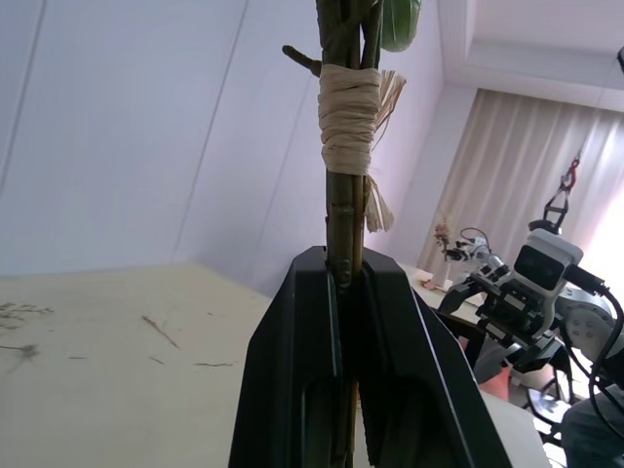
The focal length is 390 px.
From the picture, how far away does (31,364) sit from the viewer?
0.380 meters

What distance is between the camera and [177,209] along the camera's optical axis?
0.782 m

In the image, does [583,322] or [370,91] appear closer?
[370,91]

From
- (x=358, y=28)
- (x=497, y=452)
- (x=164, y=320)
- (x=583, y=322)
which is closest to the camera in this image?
(x=497, y=452)

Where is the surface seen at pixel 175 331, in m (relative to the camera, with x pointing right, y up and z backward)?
(-0.195, -0.136, -0.547)

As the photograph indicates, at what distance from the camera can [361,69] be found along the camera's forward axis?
2.97 inches

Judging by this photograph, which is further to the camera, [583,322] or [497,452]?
[583,322]

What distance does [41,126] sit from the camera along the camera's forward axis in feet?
1.643

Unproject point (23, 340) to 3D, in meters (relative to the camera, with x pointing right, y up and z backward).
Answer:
(-0.311, -0.113, -0.410)

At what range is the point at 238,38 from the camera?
77.1cm

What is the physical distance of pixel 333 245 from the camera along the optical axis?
0.079 meters

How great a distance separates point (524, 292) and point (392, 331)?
1.124 ft

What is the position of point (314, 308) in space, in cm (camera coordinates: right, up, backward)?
(0.0, -1.2, -6.5)

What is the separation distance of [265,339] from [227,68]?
81.1 cm

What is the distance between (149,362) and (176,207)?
1.286 feet

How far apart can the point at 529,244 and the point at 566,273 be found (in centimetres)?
3.8

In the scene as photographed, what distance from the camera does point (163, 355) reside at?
1.572ft

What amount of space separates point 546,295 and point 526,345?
0.054 m

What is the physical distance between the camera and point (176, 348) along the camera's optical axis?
50.5 cm

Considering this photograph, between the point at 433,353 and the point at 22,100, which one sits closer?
the point at 433,353

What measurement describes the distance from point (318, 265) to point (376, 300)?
14 mm

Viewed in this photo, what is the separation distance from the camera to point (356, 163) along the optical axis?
0.076 metres

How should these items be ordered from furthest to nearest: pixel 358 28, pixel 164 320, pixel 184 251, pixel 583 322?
pixel 184 251, pixel 164 320, pixel 583 322, pixel 358 28
